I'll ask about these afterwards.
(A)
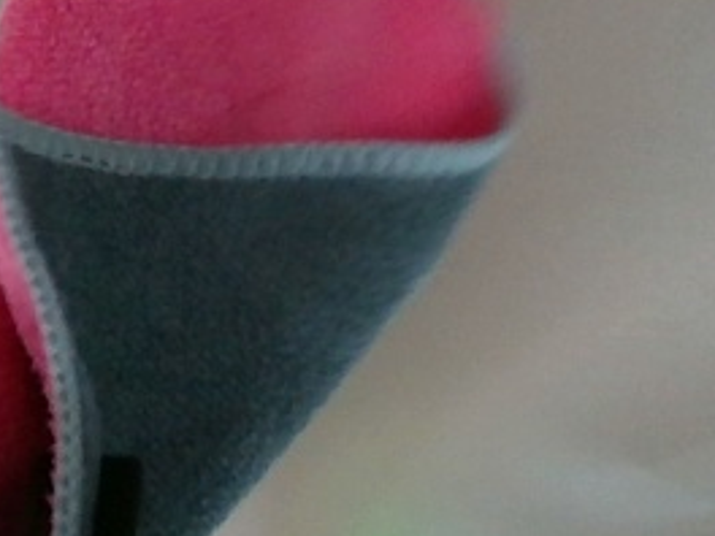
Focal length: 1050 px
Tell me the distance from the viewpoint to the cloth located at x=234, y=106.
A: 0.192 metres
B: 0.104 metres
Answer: A: 0.192 metres
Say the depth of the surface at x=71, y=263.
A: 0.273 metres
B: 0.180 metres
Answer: B: 0.180 metres
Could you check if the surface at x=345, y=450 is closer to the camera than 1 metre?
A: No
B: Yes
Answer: B: Yes
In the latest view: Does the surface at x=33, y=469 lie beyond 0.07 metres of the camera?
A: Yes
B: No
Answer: A: Yes
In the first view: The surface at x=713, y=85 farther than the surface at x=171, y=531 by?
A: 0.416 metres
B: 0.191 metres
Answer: B: 0.191 metres
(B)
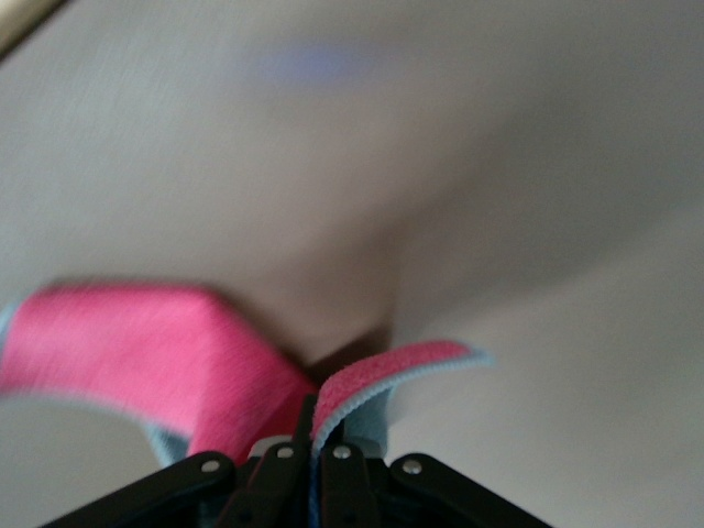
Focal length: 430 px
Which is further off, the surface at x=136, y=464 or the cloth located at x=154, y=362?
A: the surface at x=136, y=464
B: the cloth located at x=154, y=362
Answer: A: the surface at x=136, y=464
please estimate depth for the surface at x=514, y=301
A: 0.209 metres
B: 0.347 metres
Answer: A: 0.209 metres
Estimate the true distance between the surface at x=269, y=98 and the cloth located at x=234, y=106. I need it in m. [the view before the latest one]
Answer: 0.007 metres
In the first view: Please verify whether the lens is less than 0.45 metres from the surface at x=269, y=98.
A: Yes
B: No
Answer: A: Yes
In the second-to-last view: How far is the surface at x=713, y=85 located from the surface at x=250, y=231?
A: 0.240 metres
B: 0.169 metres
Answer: A: 0.240 metres
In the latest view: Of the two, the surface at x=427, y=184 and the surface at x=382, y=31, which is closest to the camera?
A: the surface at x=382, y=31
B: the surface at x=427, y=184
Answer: A: the surface at x=382, y=31
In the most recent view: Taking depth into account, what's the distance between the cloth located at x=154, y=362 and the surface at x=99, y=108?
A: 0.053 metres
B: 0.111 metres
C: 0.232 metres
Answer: B: 0.111 metres
